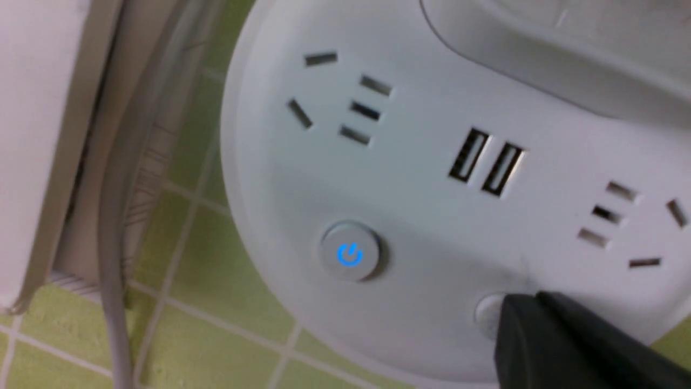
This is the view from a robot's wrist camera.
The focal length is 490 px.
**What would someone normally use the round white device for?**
It is normally used as a power strip, for plugging in and powering electrical devices.

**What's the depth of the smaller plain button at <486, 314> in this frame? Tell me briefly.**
Roughly 126 mm from the viewpoint.

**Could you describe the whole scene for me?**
A rounded white power strip with sockets, USB ports and a glowing blue power symbol lies on a green tiled surface with pale grout lines. A grey cable and part of a pale, boxy object are on the left. A dark gripper finger reaches in from the bottom right, next to a plain round button.

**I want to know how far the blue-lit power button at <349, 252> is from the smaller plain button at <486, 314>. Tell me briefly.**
That's roughly 38 mm.

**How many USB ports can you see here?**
There are two USB ports side by side.

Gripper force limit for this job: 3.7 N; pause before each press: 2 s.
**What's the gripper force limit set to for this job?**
The gripper force limit is set to 3.7 N.

